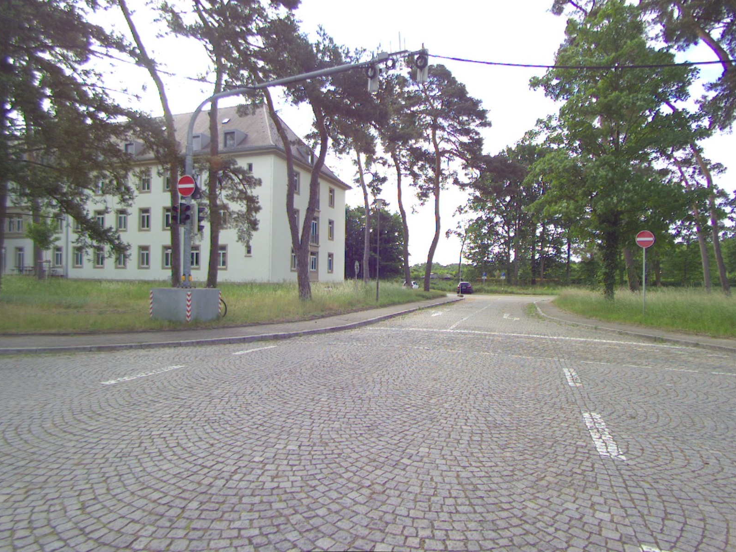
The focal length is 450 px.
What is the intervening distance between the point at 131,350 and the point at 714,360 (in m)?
11.7

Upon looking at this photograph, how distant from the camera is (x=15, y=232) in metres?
48.6

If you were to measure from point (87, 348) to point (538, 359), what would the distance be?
29.8 ft

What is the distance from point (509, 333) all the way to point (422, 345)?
13.0ft

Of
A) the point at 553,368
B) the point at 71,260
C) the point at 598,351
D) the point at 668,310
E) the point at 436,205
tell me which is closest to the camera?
the point at 553,368

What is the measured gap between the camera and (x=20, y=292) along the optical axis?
16081 mm

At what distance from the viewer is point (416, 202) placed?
4626cm

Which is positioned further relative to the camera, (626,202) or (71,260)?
(71,260)

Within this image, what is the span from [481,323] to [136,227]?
127 ft

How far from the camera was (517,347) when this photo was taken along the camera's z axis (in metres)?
10.2

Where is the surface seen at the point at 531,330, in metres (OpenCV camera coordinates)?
(4.96, 1.58, 13.92)

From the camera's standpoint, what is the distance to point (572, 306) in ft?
73.0

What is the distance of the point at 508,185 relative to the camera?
126ft

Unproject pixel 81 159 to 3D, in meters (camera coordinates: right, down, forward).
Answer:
(-11.31, -4.40, 17.57)

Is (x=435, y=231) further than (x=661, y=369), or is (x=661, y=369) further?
(x=435, y=231)

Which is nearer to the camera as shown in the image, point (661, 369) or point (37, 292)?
point (661, 369)

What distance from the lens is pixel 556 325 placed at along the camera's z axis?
622 inches

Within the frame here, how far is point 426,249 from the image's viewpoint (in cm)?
4086

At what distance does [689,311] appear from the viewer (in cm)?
1492

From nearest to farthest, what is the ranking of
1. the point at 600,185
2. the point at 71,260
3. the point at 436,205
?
the point at 600,185
the point at 436,205
the point at 71,260

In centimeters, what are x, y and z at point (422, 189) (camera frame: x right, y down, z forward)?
(537, -823, 4528)

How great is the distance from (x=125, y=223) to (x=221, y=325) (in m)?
37.1

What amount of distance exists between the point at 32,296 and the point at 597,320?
2057cm
